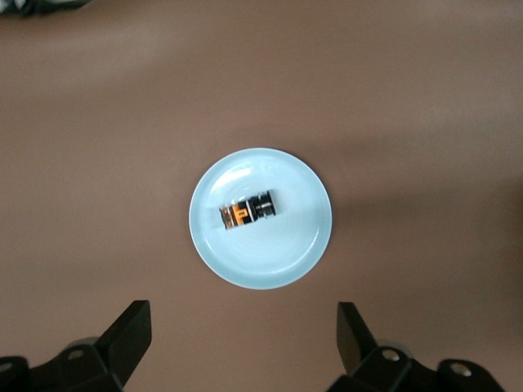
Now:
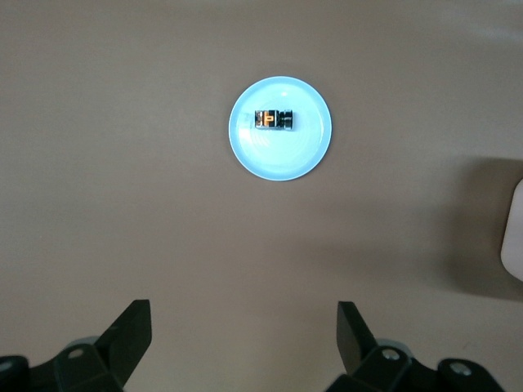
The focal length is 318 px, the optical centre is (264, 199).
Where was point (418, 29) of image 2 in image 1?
[406, 34]
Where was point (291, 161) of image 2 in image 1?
[287, 253]
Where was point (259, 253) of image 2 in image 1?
[280, 378]
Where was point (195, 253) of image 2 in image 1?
out of view
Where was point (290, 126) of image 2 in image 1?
[272, 211]
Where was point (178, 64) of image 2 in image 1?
[103, 168]
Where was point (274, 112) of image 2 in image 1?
[246, 203]
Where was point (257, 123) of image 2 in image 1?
[227, 224]
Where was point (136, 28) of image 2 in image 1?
[35, 137]
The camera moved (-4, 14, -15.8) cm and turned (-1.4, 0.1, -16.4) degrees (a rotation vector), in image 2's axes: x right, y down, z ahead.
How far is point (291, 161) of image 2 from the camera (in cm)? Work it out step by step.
Match in image 1: (287, 253)
Lens distortion: small
With the camera's turn undone = (287, 253) rotated by (1.4, -0.1, 16.4) degrees = (271, 249)
Shift in y = 249 - 161 = 88 px
Pixels from centre = 249 - 199 = 50 px
Depth = (focal length * move down - pixels from centre * move ahead) / shift = (318 * 14 - 50 * (-15.8)) / 88 = (4452 - (-790)) / 88 = 5242 / 88 = 59.6 cm
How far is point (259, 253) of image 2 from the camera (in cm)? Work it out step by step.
Match in image 1: (280, 378)
Lens distortion: small
With the camera's turn undone = (280, 378) rotated by (1.4, -0.1, 16.4) degrees = (230, 365)
Shift in y = 365 - 253 = 112 px
Pixels from centre = 365 - 199 = 166 px
Depth = (focal length * move down - pixels from centre * move ahead) / shift = (318 * 14 - 166 * (-15.8)) / 112 = (4452 - (-2622.8)) / 112 = 7074.8 / 112 = 63.2 cm
